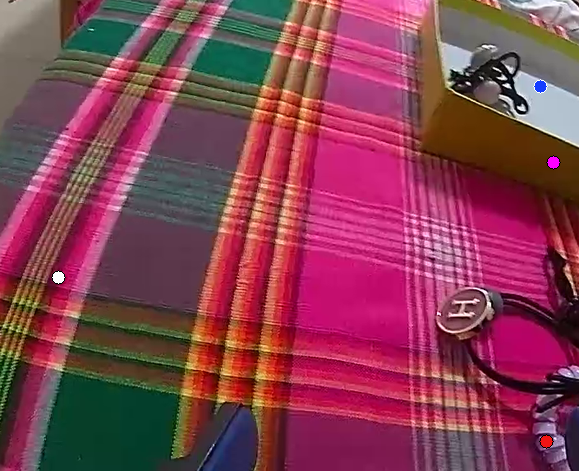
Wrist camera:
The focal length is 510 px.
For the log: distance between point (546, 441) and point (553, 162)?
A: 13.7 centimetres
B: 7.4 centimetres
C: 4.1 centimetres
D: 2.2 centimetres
A
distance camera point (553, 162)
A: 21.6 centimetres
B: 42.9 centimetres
A
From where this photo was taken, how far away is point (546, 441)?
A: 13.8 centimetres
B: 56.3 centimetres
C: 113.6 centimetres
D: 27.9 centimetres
A
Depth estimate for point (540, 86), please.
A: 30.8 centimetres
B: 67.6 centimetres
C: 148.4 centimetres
A
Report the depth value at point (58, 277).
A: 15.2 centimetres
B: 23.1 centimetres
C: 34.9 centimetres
A
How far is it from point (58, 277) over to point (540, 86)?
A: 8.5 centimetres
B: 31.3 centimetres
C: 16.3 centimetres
B
